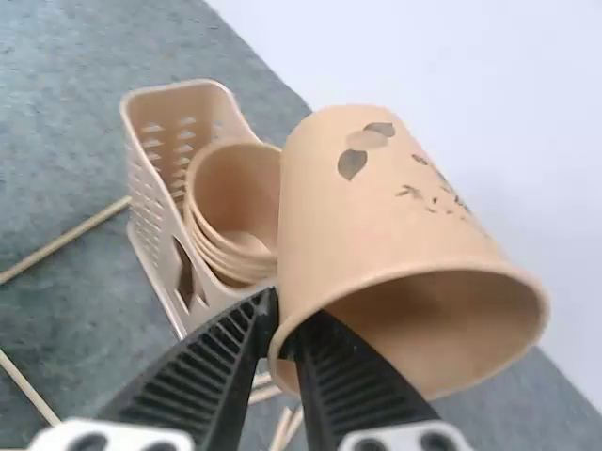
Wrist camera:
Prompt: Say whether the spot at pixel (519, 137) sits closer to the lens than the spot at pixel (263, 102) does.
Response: Yes

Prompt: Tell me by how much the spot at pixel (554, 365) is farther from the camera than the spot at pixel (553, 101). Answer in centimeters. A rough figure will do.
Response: 12 cm

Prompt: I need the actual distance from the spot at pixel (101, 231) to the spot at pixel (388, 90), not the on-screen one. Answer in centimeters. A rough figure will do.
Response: 33 cm

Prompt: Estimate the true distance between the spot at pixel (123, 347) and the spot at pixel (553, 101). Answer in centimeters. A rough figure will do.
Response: 42 cm

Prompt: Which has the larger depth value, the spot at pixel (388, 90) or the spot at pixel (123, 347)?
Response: The spot at pixel (388, 90)

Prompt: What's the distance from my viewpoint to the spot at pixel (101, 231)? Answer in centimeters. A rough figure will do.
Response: 40 cm

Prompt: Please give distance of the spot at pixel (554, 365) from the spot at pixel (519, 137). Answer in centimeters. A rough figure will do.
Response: 27 cm

